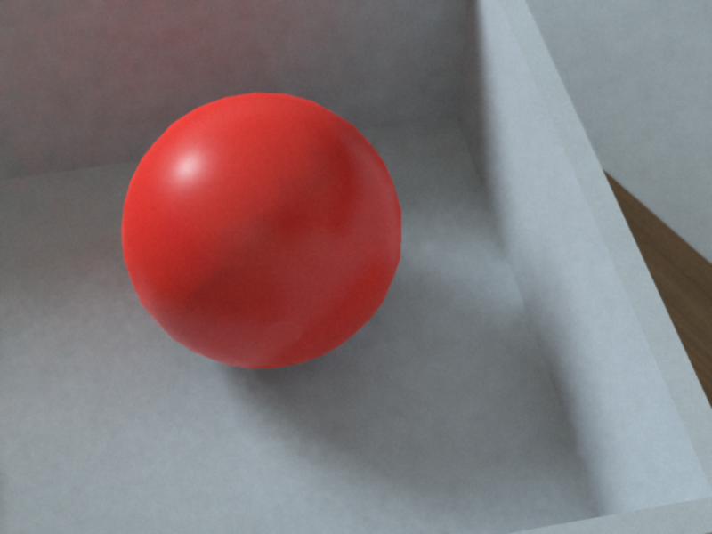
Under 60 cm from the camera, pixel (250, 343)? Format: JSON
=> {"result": true}
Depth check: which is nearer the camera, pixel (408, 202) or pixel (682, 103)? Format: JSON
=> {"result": "pixel (408, 202)"}
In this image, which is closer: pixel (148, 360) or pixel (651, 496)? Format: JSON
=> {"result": "pixel (651, 496)"}
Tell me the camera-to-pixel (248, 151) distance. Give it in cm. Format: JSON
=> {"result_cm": 27.6}
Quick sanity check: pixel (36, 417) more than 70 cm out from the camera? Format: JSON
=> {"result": false}
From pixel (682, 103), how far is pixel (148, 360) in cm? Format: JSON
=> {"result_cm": 133.5}
